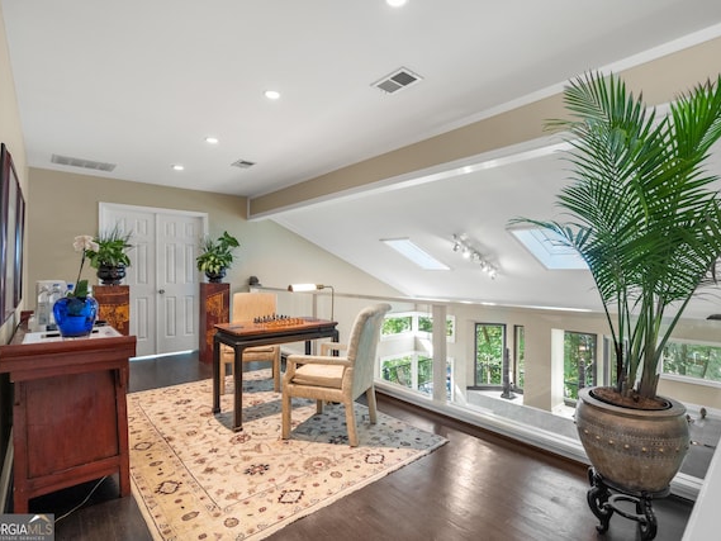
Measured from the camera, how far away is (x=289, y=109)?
3.13m

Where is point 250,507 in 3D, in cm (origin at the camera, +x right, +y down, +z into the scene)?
(-59, 128, 212)

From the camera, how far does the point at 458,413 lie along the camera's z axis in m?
3.26

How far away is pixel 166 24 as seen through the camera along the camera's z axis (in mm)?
2116

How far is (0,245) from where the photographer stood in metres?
1.91

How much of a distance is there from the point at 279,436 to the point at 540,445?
1.93 m

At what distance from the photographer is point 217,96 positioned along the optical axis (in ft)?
9.68

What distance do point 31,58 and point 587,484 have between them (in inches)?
170

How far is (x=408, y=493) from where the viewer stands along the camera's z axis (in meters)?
2.21

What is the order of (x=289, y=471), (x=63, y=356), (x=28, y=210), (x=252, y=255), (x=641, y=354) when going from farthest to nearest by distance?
(x=252, y=255), (x=28, y=210), (x=289, y=471), (x=63, y=356), (x=641, y=354)

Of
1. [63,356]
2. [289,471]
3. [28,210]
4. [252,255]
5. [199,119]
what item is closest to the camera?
[63,356]

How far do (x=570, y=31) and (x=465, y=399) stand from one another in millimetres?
2979

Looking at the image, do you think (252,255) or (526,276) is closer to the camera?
(526,276)

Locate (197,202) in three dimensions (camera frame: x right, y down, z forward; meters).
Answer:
(-2.56, -1.08, 6.20)

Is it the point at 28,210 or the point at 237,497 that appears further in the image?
the point at 28,210

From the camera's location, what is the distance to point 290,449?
2780 millimetres

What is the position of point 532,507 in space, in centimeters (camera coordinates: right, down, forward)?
(94, 129, 205)

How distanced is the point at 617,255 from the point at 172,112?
3.36 meters

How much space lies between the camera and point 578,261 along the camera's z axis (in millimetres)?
4862

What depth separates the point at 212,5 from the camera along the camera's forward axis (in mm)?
1948

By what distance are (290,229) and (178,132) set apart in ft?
11.7

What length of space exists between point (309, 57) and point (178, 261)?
15.2 ft

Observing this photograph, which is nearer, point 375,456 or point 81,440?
point 81,440
